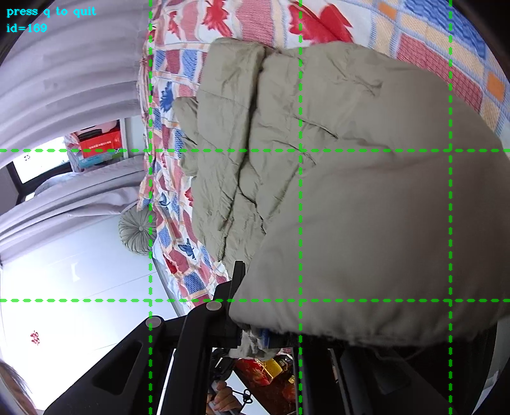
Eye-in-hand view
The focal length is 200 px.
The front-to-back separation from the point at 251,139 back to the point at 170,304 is 86.3 centimetres.
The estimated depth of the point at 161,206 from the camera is 100.6 centimetres.
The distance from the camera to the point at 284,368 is 106.1 centimetres.
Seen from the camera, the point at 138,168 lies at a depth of 123.2 centimetres.
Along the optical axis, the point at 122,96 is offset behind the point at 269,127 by 51.6 centimetres.
